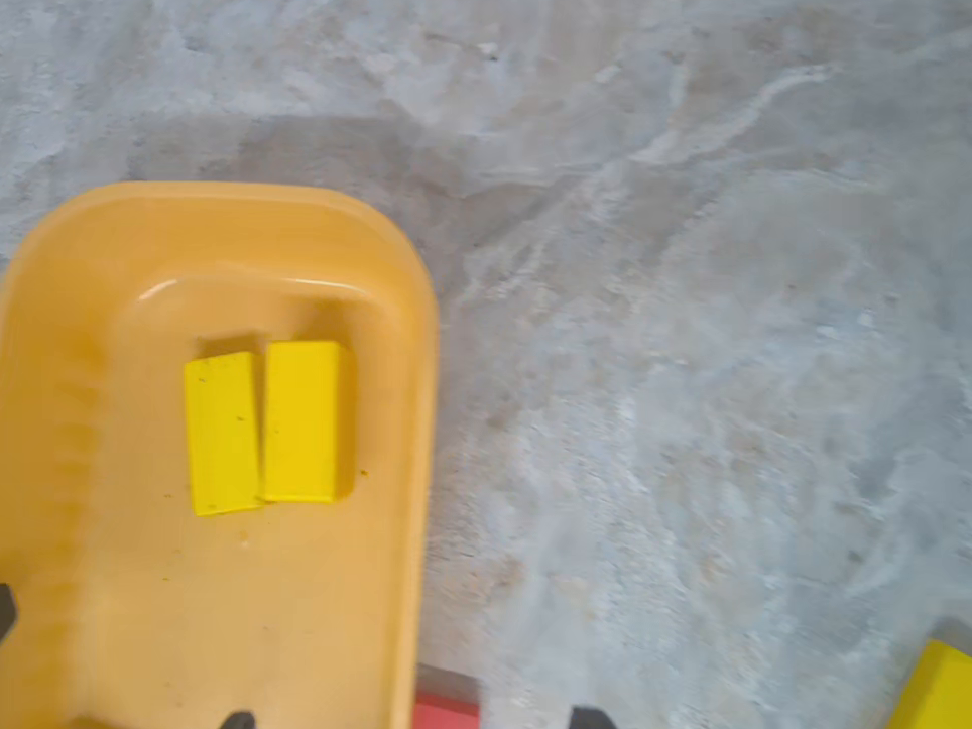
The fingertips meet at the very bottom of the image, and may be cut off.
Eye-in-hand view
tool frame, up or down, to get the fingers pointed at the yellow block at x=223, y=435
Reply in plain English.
For pointing at the yellow block at x=223, y=435, the required vertical shift in the gripper's own frame is down.

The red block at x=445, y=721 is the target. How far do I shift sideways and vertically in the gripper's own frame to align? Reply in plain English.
The alignment correction needed for the red block at x=445, y=721 in the tool frame is 0.9 cm to the right and 15.3 cm down.

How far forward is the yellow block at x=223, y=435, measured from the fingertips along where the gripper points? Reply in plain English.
17.5 cm in the pointing direction.

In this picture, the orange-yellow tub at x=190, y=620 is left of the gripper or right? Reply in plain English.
Left, judging by the image.

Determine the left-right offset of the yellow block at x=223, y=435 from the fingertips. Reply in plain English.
8.4 cm to the left or so.

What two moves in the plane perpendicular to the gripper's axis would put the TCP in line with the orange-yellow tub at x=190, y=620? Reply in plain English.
You'd move 9.9 cm to the left and 14.0 cm down.

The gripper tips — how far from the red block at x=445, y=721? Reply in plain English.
19.0 cm in a straight line.

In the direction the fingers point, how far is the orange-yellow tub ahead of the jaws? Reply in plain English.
Roughly 14.6 cm ahead of the tips.

